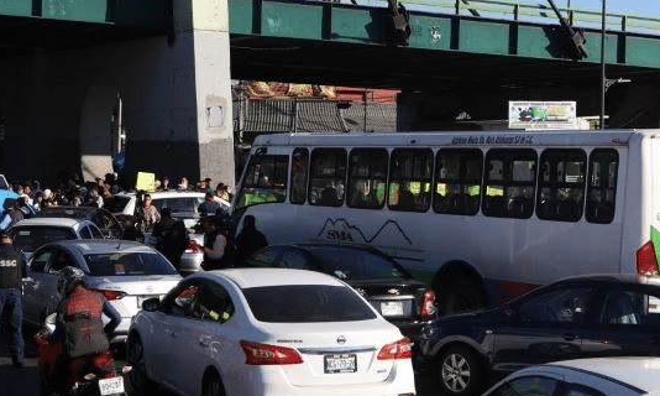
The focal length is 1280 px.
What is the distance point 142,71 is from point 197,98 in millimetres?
3472

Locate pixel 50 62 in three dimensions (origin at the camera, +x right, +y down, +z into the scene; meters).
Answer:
(-9.69, -4.68, 44.40)

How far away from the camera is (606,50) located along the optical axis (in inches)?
1694

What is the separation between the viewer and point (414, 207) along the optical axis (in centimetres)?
2037

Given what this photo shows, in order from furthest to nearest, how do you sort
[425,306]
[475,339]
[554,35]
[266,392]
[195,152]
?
1. [554,35]
2. [195,152]
3. [425,306]
4. [475,339]
5. [266,392]

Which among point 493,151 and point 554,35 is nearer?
point 493,151

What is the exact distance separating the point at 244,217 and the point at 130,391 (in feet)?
27.1

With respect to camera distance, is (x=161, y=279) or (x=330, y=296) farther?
(x=161, y=279)

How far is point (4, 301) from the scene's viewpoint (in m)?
15.6

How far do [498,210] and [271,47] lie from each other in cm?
2391

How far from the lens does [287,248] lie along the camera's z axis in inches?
687

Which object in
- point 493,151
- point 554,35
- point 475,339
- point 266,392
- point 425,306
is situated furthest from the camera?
point 554,35

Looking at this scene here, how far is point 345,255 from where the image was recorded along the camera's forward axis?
1651cm

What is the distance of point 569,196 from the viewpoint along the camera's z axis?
1743cm

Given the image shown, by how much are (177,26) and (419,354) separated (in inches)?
863

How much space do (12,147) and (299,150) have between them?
2578 centimetres

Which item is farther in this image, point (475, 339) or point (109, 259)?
point (109, 259)

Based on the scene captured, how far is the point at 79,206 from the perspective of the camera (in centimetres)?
3198

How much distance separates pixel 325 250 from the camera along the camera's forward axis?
16742mm

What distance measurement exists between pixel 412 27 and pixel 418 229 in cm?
1941

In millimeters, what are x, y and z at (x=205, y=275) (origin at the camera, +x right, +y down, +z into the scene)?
(-1215, 756, 12517)

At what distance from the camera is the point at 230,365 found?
11.2 meters

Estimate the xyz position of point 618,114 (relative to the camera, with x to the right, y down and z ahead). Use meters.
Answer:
(11.76, -3.40, 52.18)
